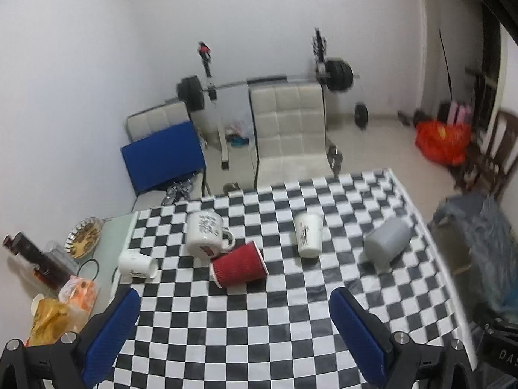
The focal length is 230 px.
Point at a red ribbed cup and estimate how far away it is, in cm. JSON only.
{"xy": [239, 266], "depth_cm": 47.5}
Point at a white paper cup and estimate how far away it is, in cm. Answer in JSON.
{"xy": [309, 235], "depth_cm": 50.4}
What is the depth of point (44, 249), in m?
0.538
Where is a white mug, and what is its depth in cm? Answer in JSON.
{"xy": [205, 229], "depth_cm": 53.8}
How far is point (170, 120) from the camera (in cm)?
123.8
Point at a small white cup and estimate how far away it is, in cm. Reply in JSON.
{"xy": [137, 266], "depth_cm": 54.3}
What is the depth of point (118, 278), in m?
0.592
